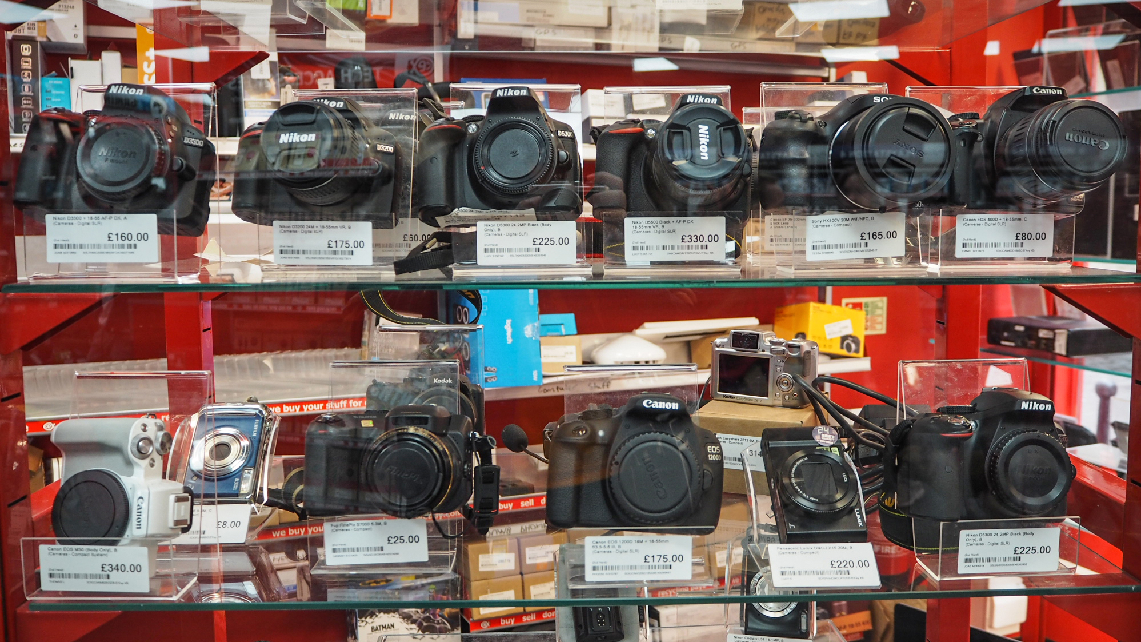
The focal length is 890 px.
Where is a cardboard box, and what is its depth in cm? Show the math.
Location: (748, 435)
Endpoints: (723, 450), (810, 406)
Size in the image = √((810 - 723)² + (450 - 406)²) = 97 px
Actual size ≈ 8.4 cm
Depth = focal length × actual size / size in the image = 890 × 8.4 / 97 = 77.1 cm
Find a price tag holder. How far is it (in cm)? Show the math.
Location: (823, 566)
Endpoints: (769, 563), (879, 568)
Size in the image = √((879 - 769)² + (568 - 563)²) = 110 px
Actual size ≈ 7.7 cm
Depth = focal length × actual size / size in the image = 890 × 7.7 / 110 = 62.3 cm
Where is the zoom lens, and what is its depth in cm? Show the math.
Location: (1060, 152)
Endpoints: (999, 180), (1121, 126)
Size in the image = √((1121 - 999)² + (180 - 126)²) = 133 px
Actual size ≈ 8.8 cm
Depth = focal length × actual size / size in the image = 890 × 8.8 / 133 = 58.9 cm
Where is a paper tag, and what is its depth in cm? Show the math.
Location: (101, 238)
Endpoints: (47, 236), (157, 238)
Size in the image = √((157 - 47)² + (238 - 236)²) = 110 px
Actual size ≈ 7.6 cm
Depth = focal length × actual size / size in the image = 890 × 7.6 / 110 = 61.5 cm
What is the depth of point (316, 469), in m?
0.64
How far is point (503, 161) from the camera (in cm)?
61.3
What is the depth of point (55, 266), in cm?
61.9
